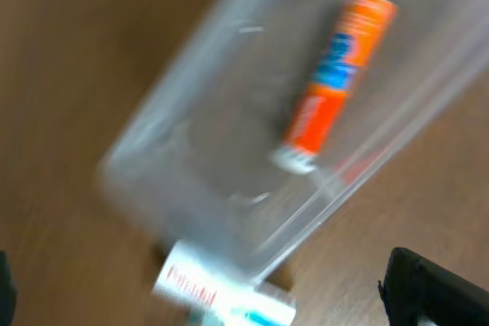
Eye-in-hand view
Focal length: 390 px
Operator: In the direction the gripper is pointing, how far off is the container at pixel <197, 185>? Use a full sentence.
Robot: Projected onto the approach axis, the distance from the fingertips to the container at pixel <197, 185> comes to 0.237 meters.
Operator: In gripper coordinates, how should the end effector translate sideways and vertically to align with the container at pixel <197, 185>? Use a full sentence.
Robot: In the tool frame, pointing the fingers straight at the container at pixel <197, 185> calls for a shift of 0.006 meters to the left and 0.132 meters down.
